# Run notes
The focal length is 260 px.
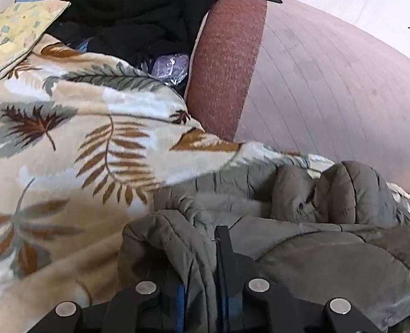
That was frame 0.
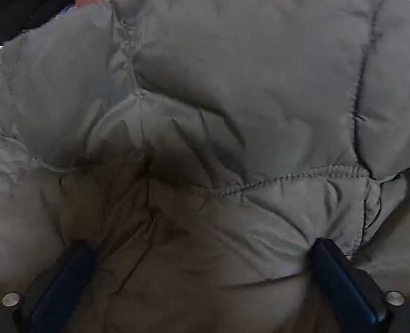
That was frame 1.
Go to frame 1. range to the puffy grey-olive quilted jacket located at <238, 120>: 10.2 cm
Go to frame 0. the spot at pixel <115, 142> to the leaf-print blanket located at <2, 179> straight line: 19.0 cm
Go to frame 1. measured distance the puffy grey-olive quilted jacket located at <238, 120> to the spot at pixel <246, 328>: 8.1 cm
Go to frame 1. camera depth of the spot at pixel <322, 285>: 9.1 cm
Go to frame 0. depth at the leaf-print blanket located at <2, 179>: 30.7 cm
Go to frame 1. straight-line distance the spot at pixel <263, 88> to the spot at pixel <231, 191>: 4.4 cm
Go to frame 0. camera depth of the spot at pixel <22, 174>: 31.9 cm
